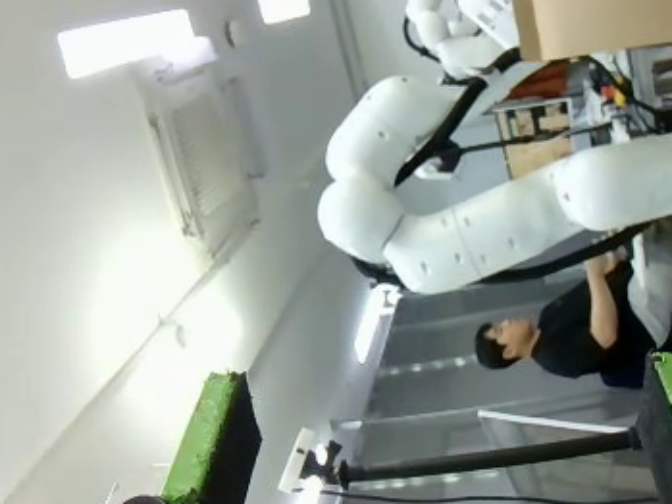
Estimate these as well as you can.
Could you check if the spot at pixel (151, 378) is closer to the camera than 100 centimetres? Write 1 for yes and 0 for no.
0
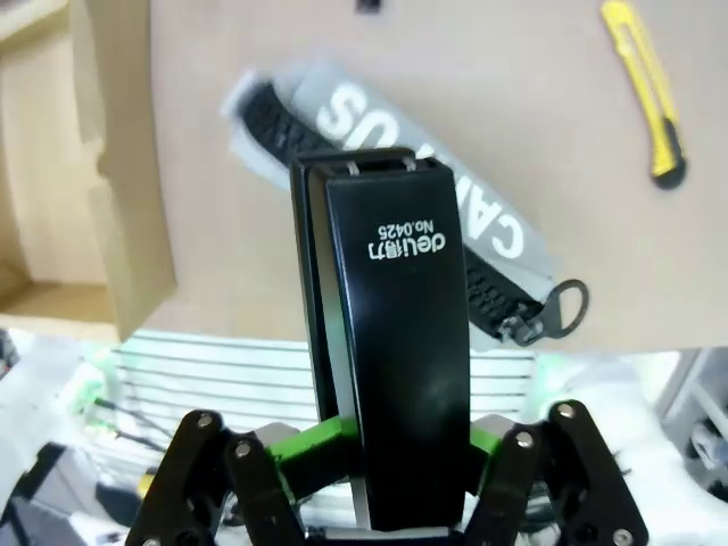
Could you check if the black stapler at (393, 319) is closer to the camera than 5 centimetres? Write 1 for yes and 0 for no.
0
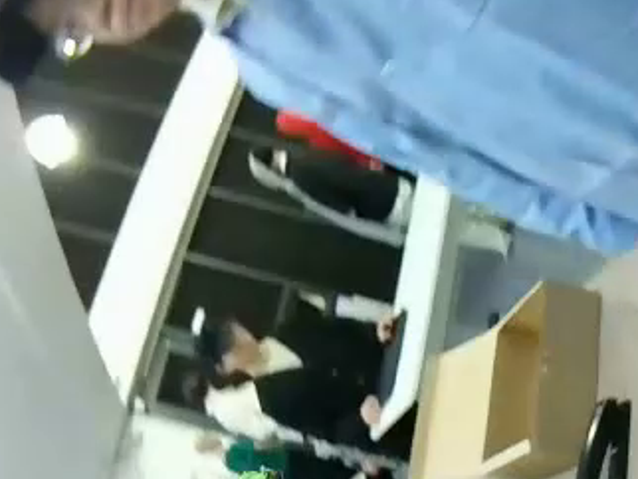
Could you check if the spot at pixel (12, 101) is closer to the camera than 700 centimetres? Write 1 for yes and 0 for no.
1
